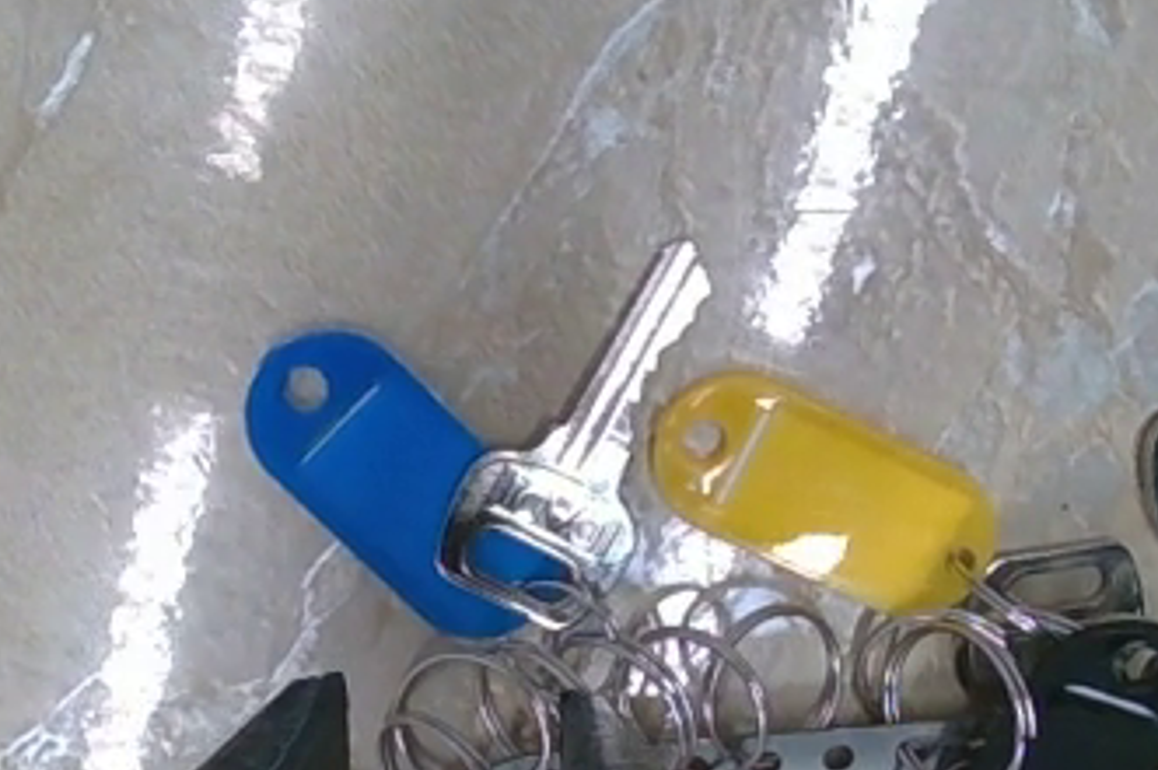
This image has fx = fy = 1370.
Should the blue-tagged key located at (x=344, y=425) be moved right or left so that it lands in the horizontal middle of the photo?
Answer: Right.
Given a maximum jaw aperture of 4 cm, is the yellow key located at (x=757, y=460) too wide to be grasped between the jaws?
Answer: Nope.
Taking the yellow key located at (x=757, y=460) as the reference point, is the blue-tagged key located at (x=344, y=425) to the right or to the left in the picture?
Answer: Left.
